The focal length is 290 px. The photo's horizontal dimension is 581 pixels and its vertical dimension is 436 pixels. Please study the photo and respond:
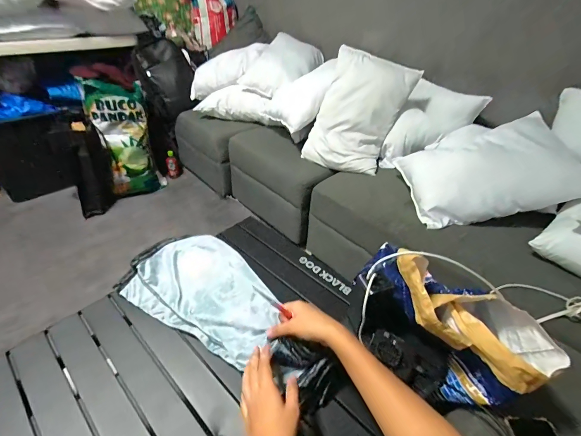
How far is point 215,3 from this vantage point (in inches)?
70.83

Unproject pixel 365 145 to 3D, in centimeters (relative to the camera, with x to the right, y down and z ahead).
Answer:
(30.3, -29.4, 119.0)

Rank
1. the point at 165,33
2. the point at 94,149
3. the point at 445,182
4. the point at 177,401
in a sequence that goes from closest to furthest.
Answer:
the point at 177,401 < the point at 445,182 < the point at 94,149 < the point at 165,33

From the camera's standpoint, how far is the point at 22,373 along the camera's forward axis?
19.96 inches

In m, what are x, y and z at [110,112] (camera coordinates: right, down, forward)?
(-0.873, -0.511, 1.426)

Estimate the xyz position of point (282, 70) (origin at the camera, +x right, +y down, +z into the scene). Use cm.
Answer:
(-4.2, -72.9, 145.5)

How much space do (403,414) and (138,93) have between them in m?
1.74

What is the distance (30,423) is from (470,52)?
177.1cm

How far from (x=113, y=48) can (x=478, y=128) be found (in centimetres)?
180.4

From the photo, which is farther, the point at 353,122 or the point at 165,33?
the point at 165,33

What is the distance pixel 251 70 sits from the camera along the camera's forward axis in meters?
1.54

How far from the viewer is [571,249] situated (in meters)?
0.78

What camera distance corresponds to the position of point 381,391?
1.227 ft

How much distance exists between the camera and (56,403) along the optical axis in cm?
47.6

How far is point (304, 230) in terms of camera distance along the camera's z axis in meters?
1.28

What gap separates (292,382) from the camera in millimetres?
425

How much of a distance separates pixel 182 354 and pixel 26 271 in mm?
1132

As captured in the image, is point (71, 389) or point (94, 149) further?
point (94, 149)

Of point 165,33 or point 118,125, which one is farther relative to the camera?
point 165,33

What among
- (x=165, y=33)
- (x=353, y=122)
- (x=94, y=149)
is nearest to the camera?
(x=353, y=122)

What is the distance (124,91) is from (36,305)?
3.366 feet

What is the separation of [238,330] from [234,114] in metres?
1.25

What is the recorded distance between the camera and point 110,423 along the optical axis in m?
0.46
